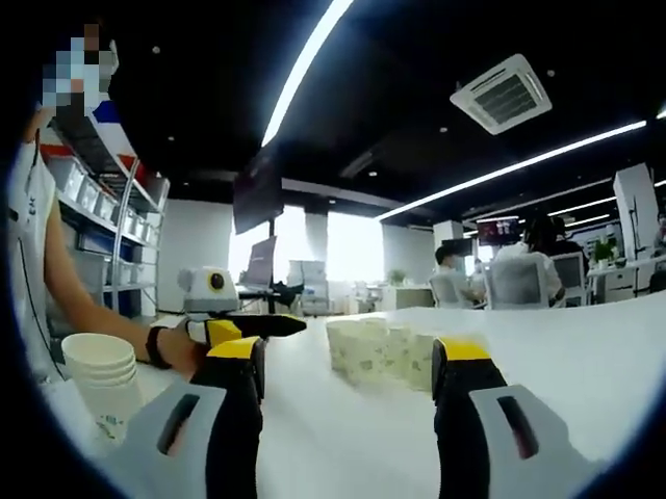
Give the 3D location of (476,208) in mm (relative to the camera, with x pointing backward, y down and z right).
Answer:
(-5250, -896, 3590)

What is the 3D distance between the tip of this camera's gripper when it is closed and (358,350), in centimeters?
18.2

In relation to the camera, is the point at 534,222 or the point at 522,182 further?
the point at 522,182

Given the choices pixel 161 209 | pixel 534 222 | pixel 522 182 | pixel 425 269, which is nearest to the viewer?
pixel 534 222

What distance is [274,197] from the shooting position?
0.831 m

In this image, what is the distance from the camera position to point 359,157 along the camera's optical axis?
3.496 meters

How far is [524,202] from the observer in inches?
168.94

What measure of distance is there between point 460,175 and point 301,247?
379.0cm

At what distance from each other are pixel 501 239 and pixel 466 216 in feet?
12.826

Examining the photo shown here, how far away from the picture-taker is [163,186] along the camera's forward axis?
246.8 centimetres

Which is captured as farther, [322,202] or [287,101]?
[322,202]

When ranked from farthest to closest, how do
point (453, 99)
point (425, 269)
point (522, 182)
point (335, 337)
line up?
point (425, 269), point (522, 182), point (453, 99), point (335, 337)

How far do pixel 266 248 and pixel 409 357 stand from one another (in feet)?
2.784

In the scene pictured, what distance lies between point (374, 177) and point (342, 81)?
2357 mm

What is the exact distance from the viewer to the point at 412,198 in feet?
16.454

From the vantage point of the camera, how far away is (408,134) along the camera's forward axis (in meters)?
2.791

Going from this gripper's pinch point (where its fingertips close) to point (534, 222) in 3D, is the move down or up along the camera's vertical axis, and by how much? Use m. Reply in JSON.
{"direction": "up", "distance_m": 0.155}

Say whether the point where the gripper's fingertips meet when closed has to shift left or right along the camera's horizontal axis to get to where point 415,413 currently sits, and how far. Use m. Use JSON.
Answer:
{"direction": "right", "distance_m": 0.070}

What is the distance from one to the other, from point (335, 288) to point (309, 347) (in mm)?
4780

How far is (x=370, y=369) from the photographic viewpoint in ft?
0.886

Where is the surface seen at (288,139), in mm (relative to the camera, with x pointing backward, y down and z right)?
(-2997, -1523, -842)

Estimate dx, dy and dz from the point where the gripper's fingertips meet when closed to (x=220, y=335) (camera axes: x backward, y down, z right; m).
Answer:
(-0.028, 0.026, -0.119)

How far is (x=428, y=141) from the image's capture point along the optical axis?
2888 millimetres

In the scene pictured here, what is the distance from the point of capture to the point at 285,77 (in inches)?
71.47

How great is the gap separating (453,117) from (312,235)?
4001 mm

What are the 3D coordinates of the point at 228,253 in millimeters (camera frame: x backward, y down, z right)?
(-4327, 262, -2531)

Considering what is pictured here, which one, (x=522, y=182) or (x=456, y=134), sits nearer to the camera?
(x=456, y=134)
